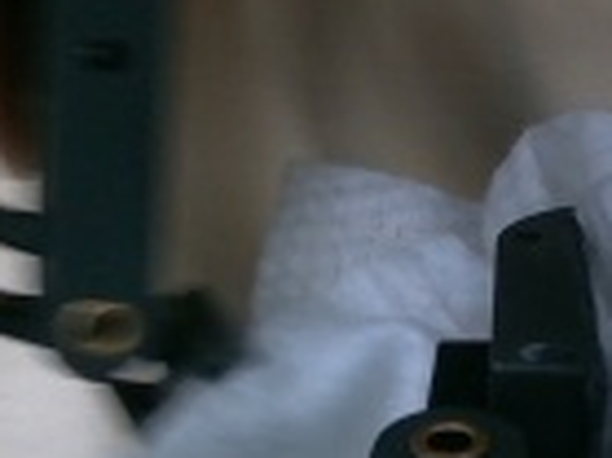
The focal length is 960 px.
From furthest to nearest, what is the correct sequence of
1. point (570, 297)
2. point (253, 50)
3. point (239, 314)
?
point (253, 50) → point (239, 314) → point (570, 297)

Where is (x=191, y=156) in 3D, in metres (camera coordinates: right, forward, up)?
(-0.017, 0.156, 0.011)

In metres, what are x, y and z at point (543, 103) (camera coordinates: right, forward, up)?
(0.040, 0.157, 0.021)

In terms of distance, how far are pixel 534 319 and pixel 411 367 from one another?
26mm

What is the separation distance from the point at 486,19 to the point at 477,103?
0.019m

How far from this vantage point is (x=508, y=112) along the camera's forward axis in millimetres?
156

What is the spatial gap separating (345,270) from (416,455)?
4.8 centimetres

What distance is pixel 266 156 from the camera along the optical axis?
15.5 cm

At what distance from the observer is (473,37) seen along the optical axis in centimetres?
16.5

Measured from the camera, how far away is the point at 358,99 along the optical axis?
0.160 metres

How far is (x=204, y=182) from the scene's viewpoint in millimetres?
153

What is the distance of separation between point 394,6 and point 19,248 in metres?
0.100

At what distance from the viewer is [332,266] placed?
0.115m

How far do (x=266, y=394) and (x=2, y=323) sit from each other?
28mm

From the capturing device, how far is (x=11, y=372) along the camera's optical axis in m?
0.141

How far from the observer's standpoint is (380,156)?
0.154 meters

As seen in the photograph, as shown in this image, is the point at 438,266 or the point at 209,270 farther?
the point at 209,270

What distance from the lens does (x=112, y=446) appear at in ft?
0.417

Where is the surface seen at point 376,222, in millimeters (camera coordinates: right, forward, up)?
(9, 118, 1)

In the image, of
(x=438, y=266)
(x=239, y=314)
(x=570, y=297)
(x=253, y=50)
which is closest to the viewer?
(x=570, y=297)

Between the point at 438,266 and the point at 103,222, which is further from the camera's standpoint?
the point at 438,266

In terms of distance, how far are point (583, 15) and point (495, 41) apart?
18mm
